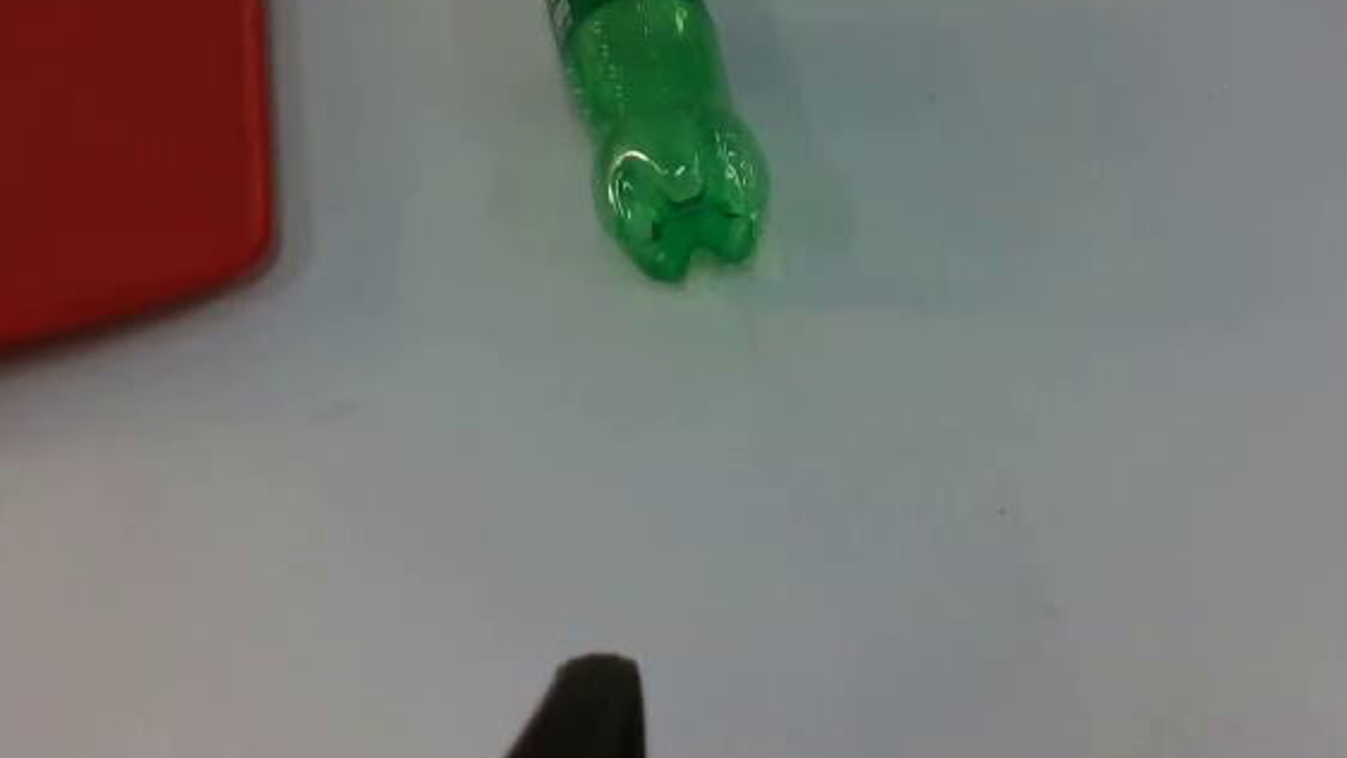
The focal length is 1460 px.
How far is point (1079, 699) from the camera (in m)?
0.409
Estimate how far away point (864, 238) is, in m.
0.529
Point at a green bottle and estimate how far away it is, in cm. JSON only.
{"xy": [679, 171], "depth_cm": 48.7}
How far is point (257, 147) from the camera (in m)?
0.568
